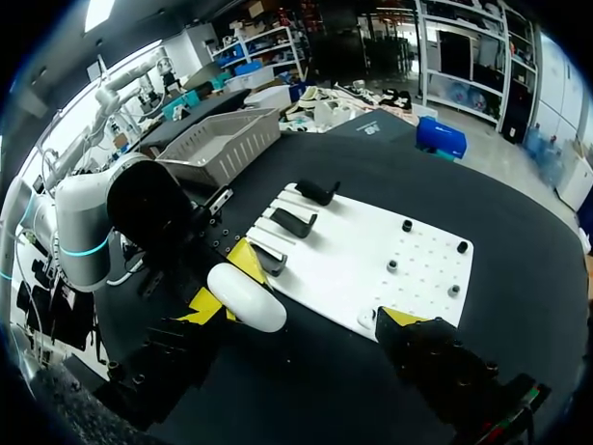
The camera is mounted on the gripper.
Input: Quick sanity check: the point at (337, 139) more than 75 centimetres out from the camera?
[A] No
[B] Yes
Output: A
Input: I want to know how far the point at (438, 90) is from the camera.
[A] 375.8 centimetres
[B] 93.3 centimetres
[C] 46.5 centimetres
[D] 187.3 centimetres
Output: D
Input: I want to know how far the point at (452, 143) is from the camera.
[A] 143.0 centimetres
[B] 86.8 centimetres
Output: B
Input: Could you estimate how far the point at (230, 106) is from the camera?
[A] 27.1 centimetres
[B] 121.7 centimetres
[C] 12.8 centimetres
[D] 57.5 centimetres
Output: B
Input: The point at (460, 246) is how far from the camera?
[A] 18.5 centimetres
[B] 26.4 centimetres
[C] 13.0 centimetres
Output: A
Input: Could you estimate how far the point at (404, 283) is from the camera?
[A] 19.2 centimetres
[B] 41.1 centimetres
[C] 88.3 centimetres
[D] 8.9 centimetres
Output: A
